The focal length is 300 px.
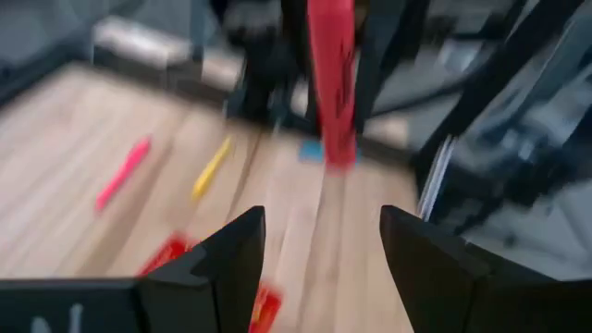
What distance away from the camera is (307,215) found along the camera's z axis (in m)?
0.496

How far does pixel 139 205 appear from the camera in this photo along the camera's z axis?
1.405 feet

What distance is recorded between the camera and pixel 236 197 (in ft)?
1.582

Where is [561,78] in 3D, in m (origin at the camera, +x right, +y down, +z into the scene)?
(1.166, -0.404, 1.316)

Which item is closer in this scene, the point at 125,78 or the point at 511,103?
the point at 125,78

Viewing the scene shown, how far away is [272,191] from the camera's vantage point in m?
0.510

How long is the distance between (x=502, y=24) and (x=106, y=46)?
0.690m

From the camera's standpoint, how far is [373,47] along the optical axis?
14.6 centimetres

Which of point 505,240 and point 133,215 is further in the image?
point 505,240

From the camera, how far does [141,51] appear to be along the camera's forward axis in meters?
0.642

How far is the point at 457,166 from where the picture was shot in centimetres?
67.0

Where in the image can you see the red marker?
[332, 84]

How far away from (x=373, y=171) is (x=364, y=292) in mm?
254

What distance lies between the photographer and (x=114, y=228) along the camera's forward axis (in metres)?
0.397

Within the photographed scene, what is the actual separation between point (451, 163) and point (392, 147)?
145mm

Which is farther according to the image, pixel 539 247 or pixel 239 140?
pixel 539 247

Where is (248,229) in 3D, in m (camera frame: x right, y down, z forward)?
(-0.014, 0.017, 0.083)

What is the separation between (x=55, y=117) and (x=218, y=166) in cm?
27.5
